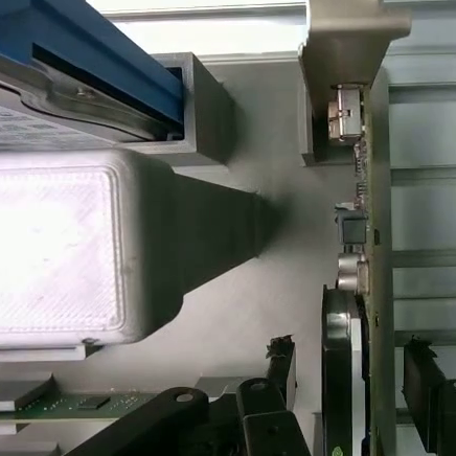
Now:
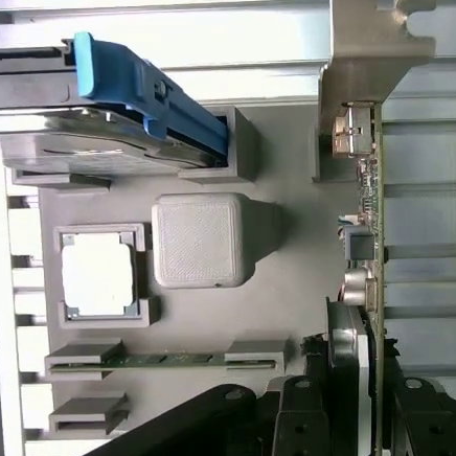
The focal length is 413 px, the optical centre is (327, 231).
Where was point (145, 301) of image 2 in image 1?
hidden
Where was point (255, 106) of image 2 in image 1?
[230, 64]
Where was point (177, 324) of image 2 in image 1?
[123, 355]
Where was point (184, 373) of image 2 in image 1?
hidden
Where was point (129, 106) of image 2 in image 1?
out of view
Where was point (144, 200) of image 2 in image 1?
hidden
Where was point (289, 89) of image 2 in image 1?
[273, 43]
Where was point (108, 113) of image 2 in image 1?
out of view
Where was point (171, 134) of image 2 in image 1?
[53, 63]
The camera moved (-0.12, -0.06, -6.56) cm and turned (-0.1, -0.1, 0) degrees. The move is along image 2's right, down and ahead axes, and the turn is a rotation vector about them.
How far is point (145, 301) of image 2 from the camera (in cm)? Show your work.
In image 1: hidden, so can't triangulate
Depth by eye ≈ 25.5 cm
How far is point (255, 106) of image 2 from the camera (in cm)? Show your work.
In image 1: (230, 64)
Lens distortion: small
With the camera's turn undone = (230, 64) rotated by (0.1, 0.1, 0) degrees = (231, 63)
Shift in y = 63 − 106 = -43 px
Pixels from centre = 63 − 231 = -168 px
Depth = (focal length × move down − pixels from centre × move ahead) / shift = (413 × (-0.06) − (-168) × (-6.56)) / (-43) = (-24.78 − 1102.08) / (-43) = -1126.86 / (-43) = 26.2 cm
